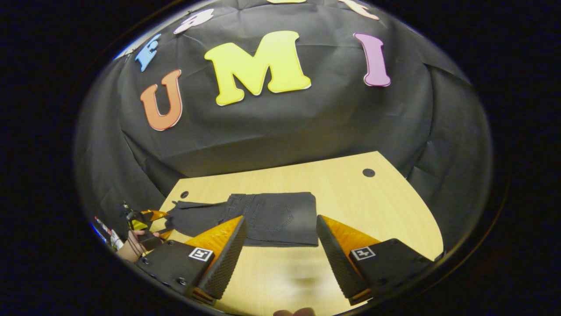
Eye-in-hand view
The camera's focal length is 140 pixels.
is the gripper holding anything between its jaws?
No, the jaws are open and empty.
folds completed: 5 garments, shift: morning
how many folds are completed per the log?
5 garments
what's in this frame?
A fisheye view of a two-jaw gripper over a light wood table with a dark garment lying on it, and colorful letters on a black backdrop behind.
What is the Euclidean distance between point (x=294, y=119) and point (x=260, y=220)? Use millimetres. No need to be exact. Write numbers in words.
four hundred ten millimetres
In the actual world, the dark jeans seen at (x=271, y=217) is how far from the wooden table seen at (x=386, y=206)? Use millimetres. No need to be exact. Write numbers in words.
three hundred seventy-nine millimetres
